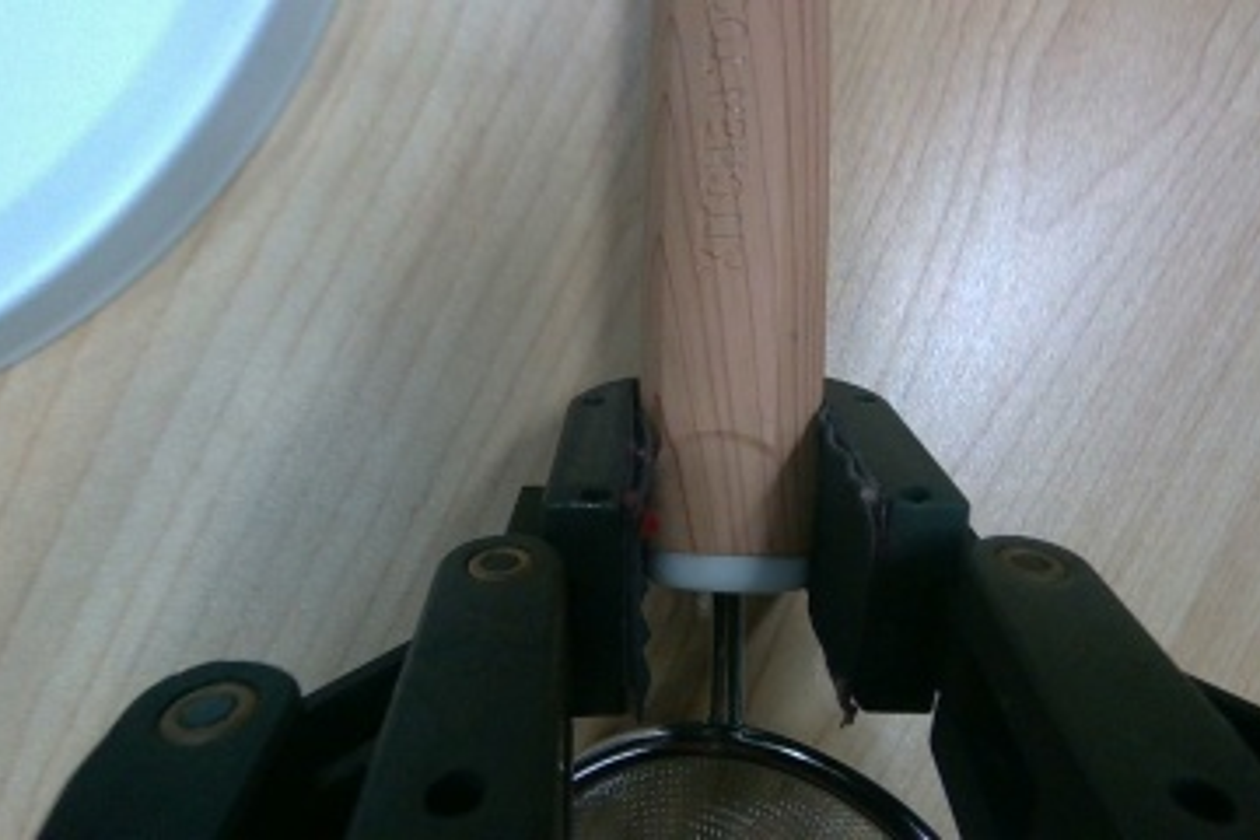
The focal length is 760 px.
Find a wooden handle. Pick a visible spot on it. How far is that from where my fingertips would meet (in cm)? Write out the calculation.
Where the fingertips would meet: at (719, 464), depth ~ 11.2 cm
Wooden handle: at (736, 243), depth ~ 8.4 cm
Forward = object depth - fingertip depth = 8.4 - 11.2 = -2.8 cm
Right of the fingertips ~ -0.1 cm
Down from the fingertips ~ -2.6 cm
Distance = sqrt(forward**2 + right**2 + down**2) = sqrt((-2.8)**2 + (-0.1)**2 + (-2.6)**2) = 3.8 cm
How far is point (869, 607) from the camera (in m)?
0.074
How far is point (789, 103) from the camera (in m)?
0.084
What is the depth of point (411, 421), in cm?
11.0
